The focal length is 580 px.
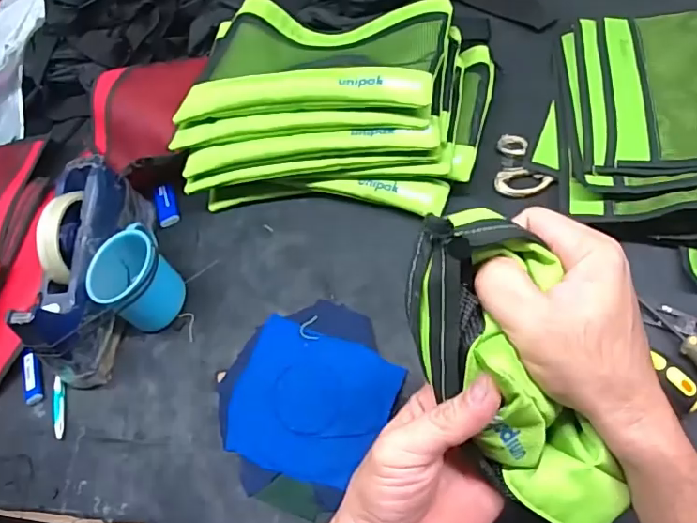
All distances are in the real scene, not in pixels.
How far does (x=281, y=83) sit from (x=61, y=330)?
30.3 centimetres

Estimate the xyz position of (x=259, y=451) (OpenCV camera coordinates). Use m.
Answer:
(-0.078, 0.157, 0.465)

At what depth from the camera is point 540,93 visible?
1.997 feet

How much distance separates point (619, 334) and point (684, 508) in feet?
0.36

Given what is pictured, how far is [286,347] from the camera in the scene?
0.51 meters

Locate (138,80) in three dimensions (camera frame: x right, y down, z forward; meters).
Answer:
(-0.295, -0.261, 0.738)

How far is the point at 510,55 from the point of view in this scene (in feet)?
2.13

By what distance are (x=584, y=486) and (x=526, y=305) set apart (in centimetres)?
10.9

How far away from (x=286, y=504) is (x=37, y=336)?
0.899 ft

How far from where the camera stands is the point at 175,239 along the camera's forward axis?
622 mm

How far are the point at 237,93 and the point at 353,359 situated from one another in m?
0.28

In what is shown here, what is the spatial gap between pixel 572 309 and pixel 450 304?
0.196ft

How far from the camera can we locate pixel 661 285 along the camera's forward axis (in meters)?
0.48

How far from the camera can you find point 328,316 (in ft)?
1.72

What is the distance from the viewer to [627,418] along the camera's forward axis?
0.853ft

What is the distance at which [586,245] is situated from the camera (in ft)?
0.92

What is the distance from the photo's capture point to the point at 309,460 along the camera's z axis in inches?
17.68

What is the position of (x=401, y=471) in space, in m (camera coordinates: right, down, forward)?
(0.025, 0.103, 0.270)
